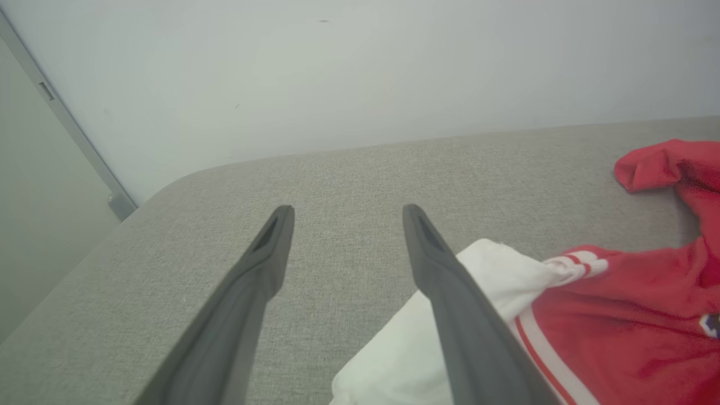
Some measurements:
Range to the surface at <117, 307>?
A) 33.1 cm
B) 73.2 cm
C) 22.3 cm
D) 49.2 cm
C) 22.3 cm
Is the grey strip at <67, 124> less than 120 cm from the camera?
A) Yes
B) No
A) Yes
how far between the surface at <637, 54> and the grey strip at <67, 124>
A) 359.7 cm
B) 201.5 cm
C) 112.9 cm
C) 112.9 cm
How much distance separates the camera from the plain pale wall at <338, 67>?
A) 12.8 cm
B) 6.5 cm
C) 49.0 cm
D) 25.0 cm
C) 49.0 cm
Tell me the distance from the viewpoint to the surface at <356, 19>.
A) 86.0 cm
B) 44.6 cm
B) 44.6 cm
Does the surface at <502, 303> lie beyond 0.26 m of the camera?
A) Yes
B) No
B) No
